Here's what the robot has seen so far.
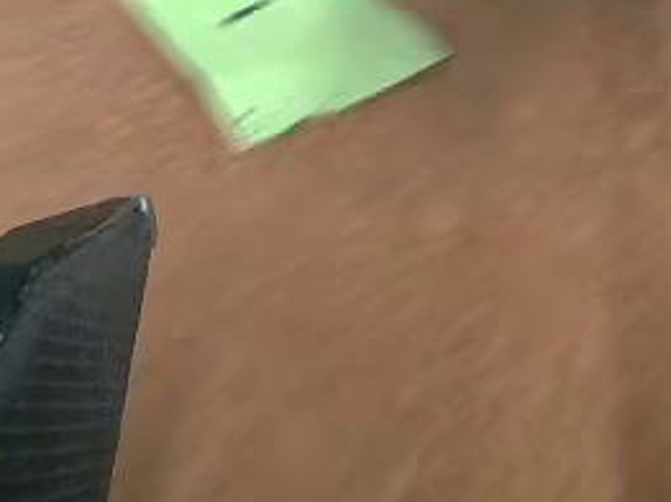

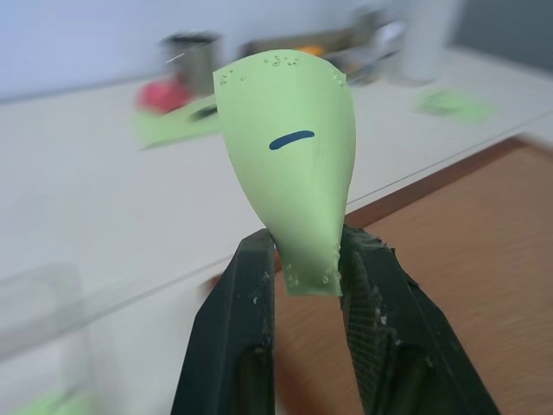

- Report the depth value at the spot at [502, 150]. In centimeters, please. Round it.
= 35
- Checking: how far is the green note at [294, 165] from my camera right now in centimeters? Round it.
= 9
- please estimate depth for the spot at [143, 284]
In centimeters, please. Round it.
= 23
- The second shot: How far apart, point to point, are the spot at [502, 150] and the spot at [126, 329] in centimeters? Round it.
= 39
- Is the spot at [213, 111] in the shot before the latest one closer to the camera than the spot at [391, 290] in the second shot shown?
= No.
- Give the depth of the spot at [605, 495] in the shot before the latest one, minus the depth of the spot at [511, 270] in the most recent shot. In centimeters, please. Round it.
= -8
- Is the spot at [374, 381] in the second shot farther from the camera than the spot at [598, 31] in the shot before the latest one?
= No.
